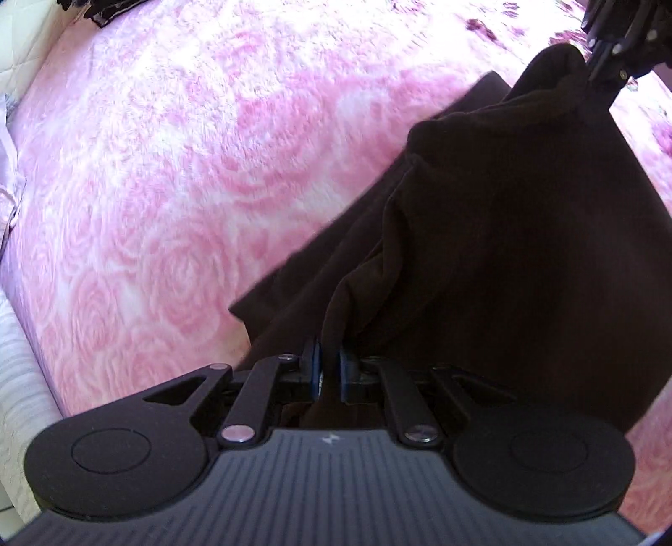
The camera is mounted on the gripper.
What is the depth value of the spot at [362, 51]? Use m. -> 0.207
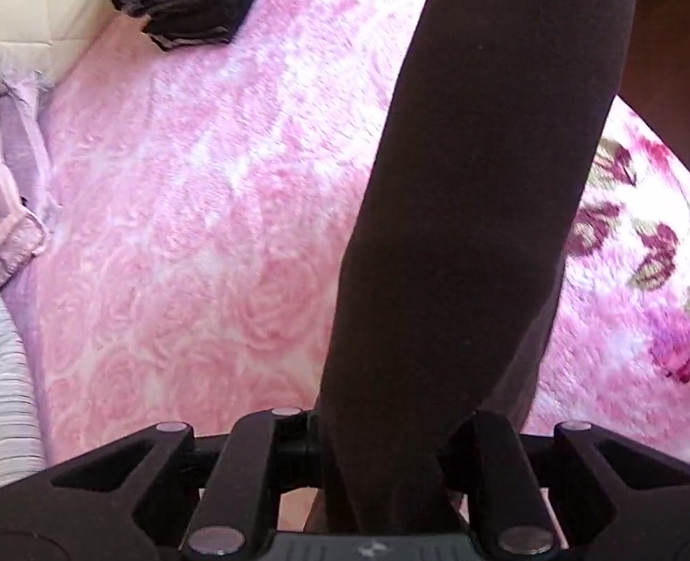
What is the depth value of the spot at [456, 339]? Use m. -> 0.080
